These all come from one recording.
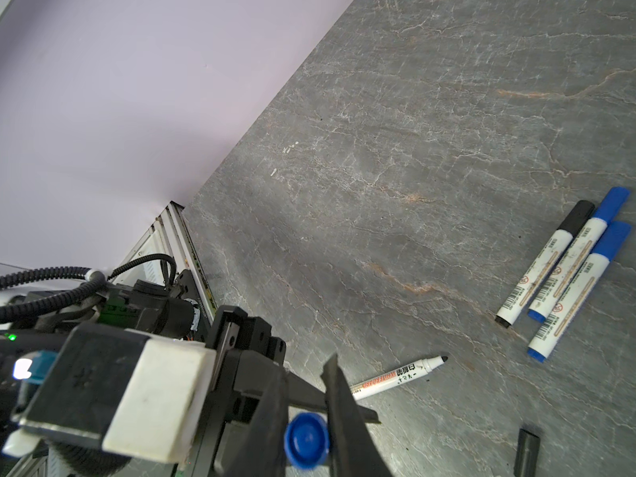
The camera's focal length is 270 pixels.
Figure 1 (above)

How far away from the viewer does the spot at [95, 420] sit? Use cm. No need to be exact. 8 centimetres
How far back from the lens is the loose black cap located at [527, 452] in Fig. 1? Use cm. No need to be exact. 23 centimetres
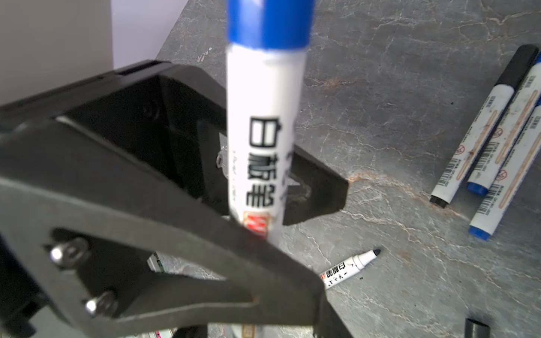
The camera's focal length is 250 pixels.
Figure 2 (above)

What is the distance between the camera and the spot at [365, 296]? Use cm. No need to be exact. 23 centimetres
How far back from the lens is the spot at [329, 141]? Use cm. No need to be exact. 29 centimetres
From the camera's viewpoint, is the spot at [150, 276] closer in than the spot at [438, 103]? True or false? true
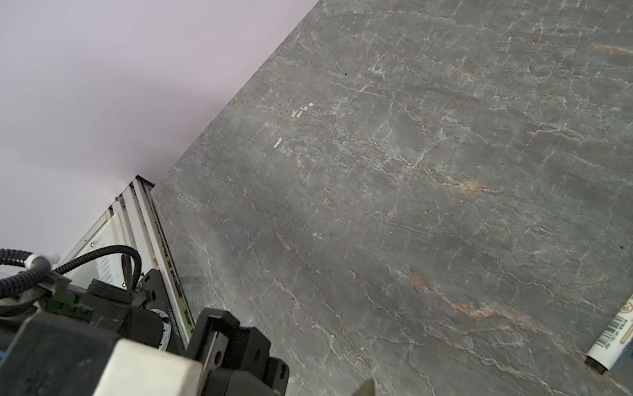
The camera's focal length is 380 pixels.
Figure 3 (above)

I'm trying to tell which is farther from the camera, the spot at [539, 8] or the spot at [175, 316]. the spot at [175, 316]
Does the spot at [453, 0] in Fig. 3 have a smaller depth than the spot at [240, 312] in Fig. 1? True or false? false
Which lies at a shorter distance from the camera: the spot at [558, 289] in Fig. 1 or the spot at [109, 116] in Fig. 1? the spot at [558, 289] in Fig. 1
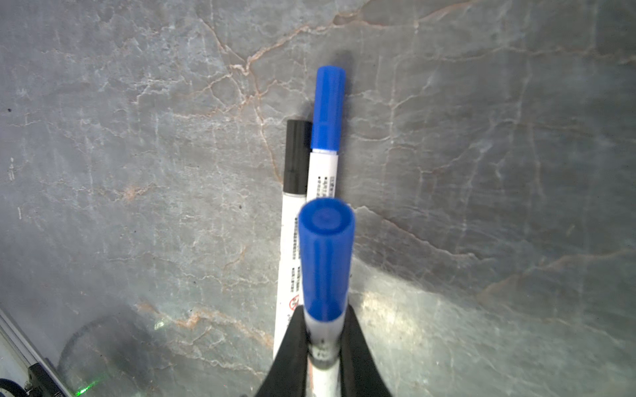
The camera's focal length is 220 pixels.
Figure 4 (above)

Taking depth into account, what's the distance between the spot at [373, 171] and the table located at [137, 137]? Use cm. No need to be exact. 19 centimetres
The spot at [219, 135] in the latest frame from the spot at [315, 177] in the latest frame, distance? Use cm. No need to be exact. 8 centimetres
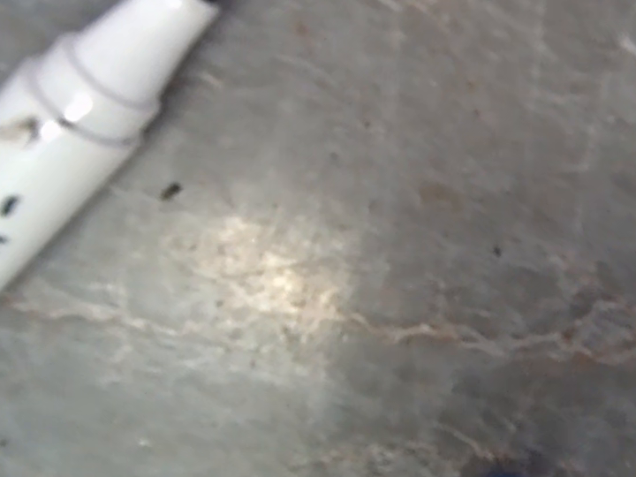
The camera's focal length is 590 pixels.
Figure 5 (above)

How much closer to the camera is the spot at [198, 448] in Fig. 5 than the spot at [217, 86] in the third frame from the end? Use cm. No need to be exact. 57 centimetres
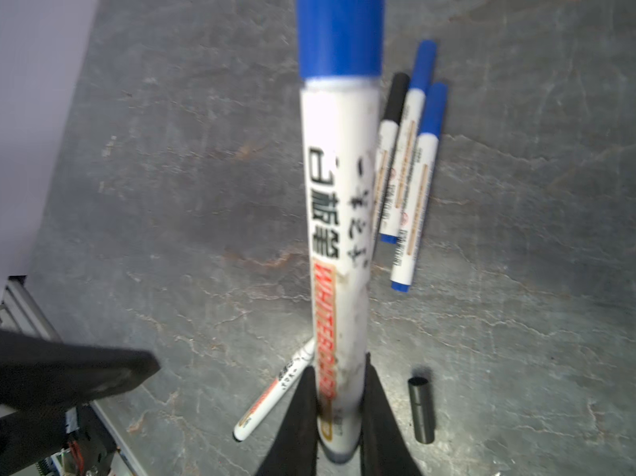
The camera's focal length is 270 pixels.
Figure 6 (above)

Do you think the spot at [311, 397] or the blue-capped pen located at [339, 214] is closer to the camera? the blue-capped pen located at [339, 214]
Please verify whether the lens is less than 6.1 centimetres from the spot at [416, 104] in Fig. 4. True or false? false
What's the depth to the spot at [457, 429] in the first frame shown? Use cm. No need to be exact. 27 centimetres
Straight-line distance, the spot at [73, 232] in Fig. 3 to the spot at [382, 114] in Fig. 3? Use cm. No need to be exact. 61 centimetres
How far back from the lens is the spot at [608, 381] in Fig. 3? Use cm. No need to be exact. 27 centimetres
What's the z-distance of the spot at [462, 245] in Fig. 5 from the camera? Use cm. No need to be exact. 8 centimetres
